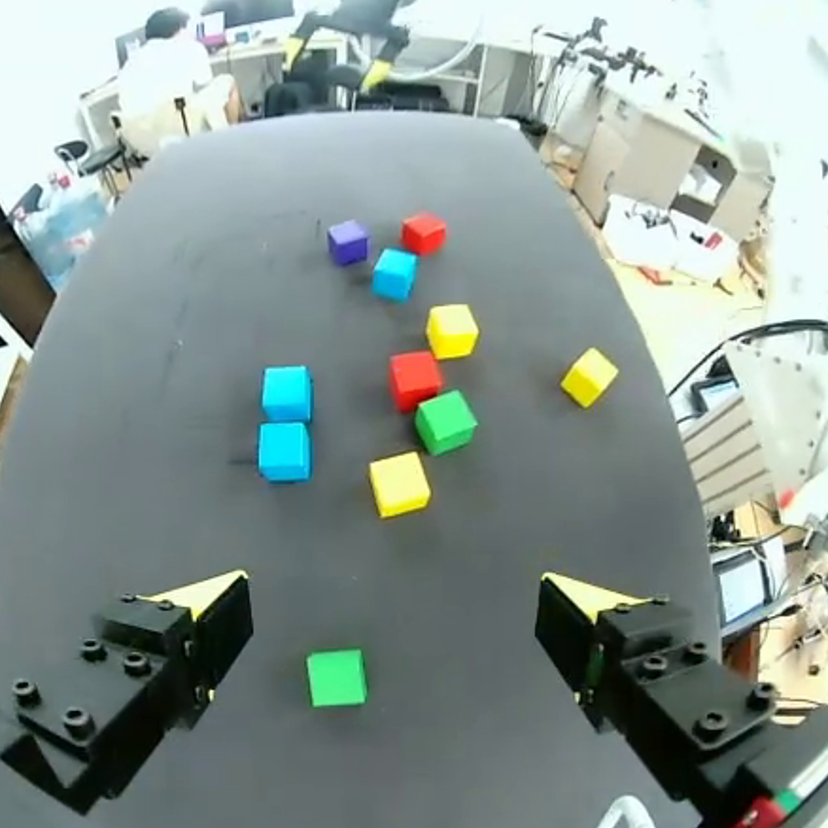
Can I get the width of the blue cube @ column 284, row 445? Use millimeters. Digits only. 33
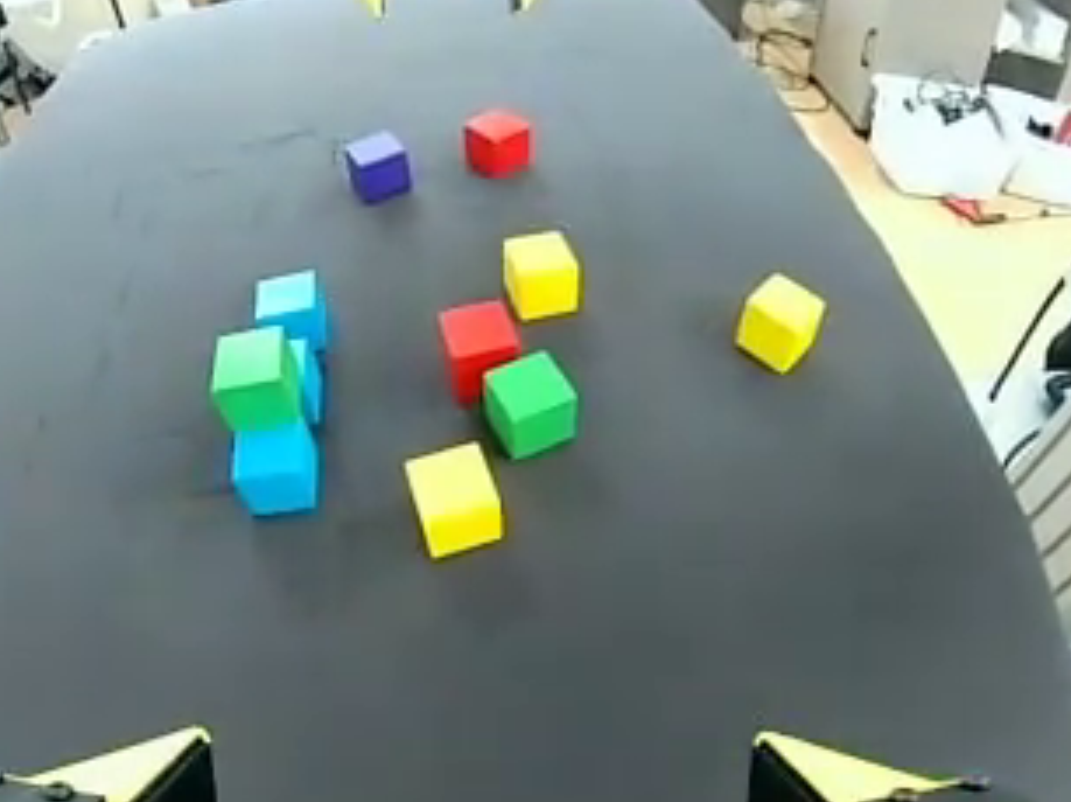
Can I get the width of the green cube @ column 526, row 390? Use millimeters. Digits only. 38
